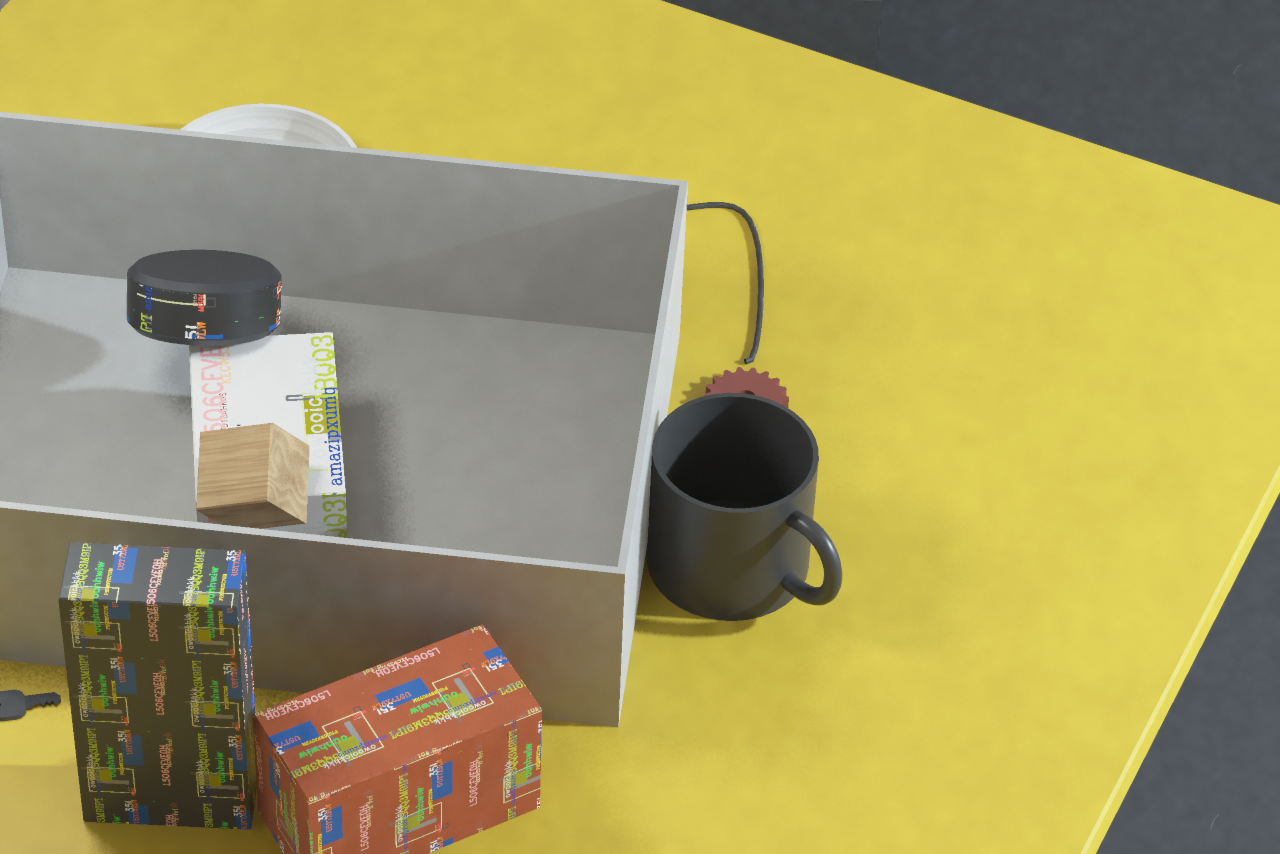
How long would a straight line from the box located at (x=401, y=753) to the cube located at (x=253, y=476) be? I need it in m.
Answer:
Somewhere around 0.19 meters.
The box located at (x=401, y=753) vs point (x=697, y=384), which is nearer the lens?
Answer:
The box located at (x=401, y=753) is nearer the lens.
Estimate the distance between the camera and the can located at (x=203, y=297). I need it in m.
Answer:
2.10 meters.
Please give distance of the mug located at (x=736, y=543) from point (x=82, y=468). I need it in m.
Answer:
roughly 0.38 meters
